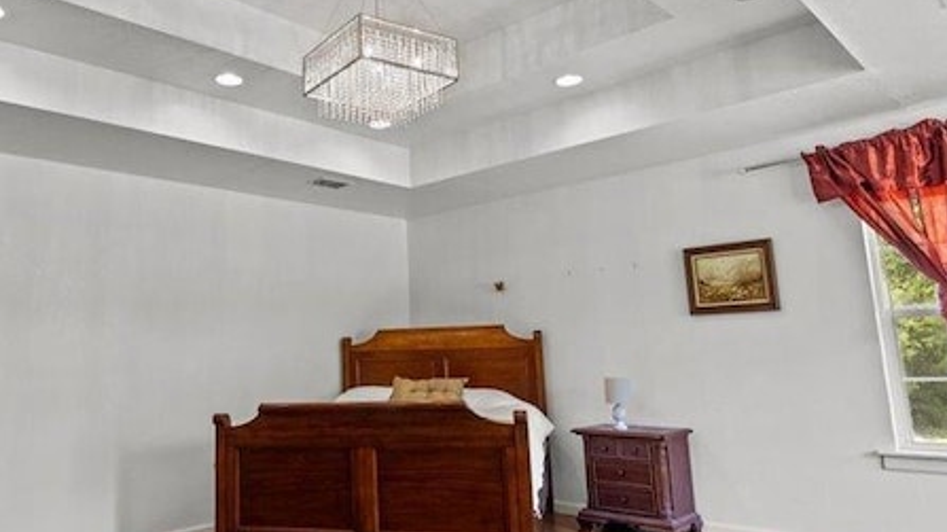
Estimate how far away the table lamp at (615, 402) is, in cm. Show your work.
Endpoints: (617, 376), (617, 429)
Real span: about 35.0 cm
Apparent span = 429 - 376 = 53 px
Focal length: about 700 px
Distance from the camera = focal length * real span / apparent span = 700 * 35.0 / 53 = 462.3 cm
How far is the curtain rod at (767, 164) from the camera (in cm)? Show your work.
Endpoints: (742, 171), (800, 158)
Real span: about 37.2 cm
Apparent span = sqrt((800 - 742)^2 + (171 - 158)^2) = 59 px
Distance from the camera = focal length * real span / apparent span = 700 * 37.2 / 59 = 441.4 cm
